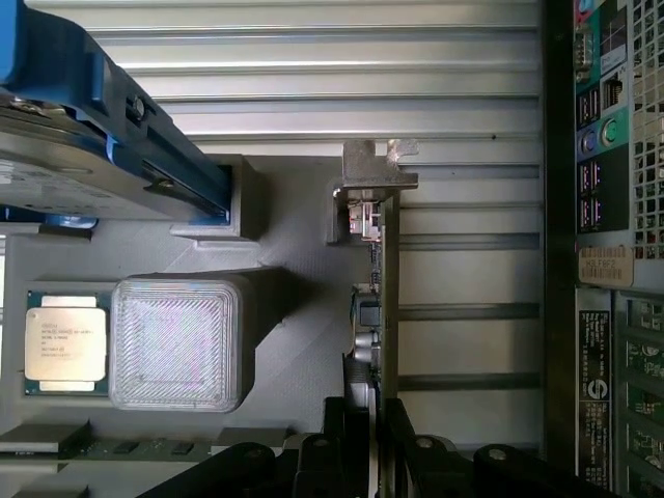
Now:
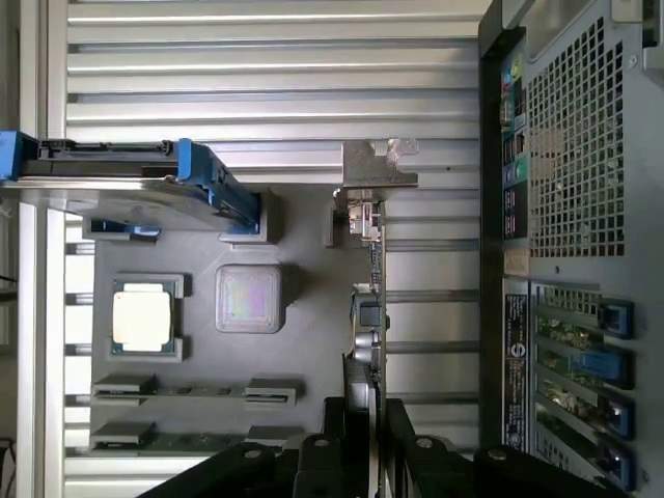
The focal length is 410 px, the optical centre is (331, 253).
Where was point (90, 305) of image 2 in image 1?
[2, 325]
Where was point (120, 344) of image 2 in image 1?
[36, 382]
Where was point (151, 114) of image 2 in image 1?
hidden
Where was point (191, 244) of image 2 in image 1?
[139, 240]
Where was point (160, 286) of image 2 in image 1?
[93, 300]
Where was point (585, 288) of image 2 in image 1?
out of view
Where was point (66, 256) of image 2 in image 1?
out of view
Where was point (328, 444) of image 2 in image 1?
on the gripper
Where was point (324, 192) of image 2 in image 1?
[325, 167]
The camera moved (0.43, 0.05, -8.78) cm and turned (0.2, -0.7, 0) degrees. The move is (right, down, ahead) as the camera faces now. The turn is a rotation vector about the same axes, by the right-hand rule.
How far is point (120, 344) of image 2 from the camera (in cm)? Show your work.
In image 1: (36, 382)
Lens distortion: small
With the camera's turn undone = (36, 382) rotated by (-0.2, 0.7, 0) degrees = (43, 382)
Shift in x = 43 - 120 = -77 px
Pixels from centre = 43 - 331 = -288 px
Depth = (focal length · move right - pixels from centre · move ahead) / shift = (410 · 0.43 - (-288) · (-8.78)) / (-77) = (176.3 - 2528.64) / (-77) = -2352.34 / (-77) = 30.5 cm
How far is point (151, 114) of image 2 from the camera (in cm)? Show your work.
In image 1: hidden, so can't triangulate
Depth by eye ≈ 32.4 cm
